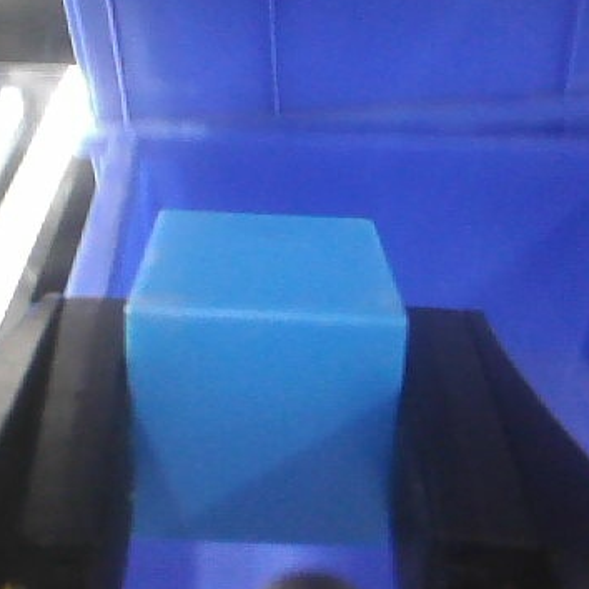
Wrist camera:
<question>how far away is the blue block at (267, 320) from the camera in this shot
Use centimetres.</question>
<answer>10.2 cm.</answer>
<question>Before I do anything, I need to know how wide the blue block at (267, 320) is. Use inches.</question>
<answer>1.4 in.</answer>
